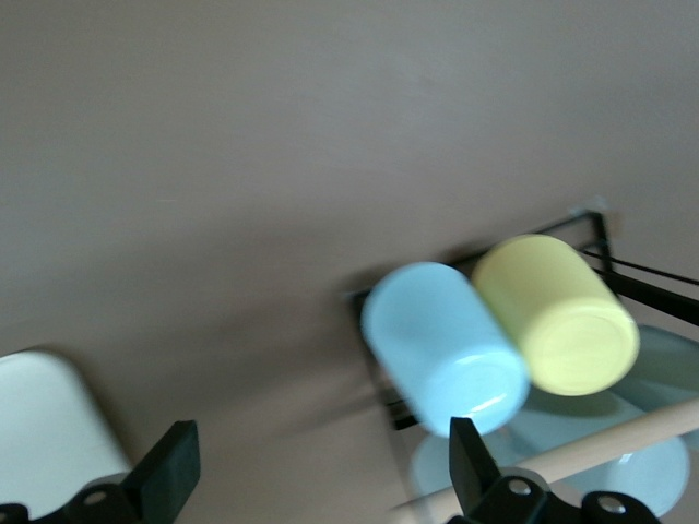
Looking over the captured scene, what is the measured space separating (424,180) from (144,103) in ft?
0.713

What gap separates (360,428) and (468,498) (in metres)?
0.272

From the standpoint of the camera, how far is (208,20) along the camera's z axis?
0.975 ft

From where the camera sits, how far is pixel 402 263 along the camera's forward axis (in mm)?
354

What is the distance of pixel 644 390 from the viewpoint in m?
0.262

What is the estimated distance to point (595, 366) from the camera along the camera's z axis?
213 mm

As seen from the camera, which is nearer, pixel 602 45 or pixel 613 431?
pixel 613 431

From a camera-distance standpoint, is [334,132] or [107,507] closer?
[107,507]

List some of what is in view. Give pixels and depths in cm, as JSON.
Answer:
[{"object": "blue cup", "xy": [441, 346], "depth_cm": 21.7}]

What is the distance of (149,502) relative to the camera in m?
0.114

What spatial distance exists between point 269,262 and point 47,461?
10.01 inches

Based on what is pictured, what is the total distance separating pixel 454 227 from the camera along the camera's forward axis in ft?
1.156

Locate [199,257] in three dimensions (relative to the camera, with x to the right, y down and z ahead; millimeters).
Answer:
(-122, -8, 334)

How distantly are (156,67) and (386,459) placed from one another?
378 millimetres

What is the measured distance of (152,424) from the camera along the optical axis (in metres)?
0.361

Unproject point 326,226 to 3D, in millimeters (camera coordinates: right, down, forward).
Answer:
(-22, -32, 340)

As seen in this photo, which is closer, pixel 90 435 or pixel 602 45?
pixel 602 45

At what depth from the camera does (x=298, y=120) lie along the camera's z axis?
32.0 centimetres
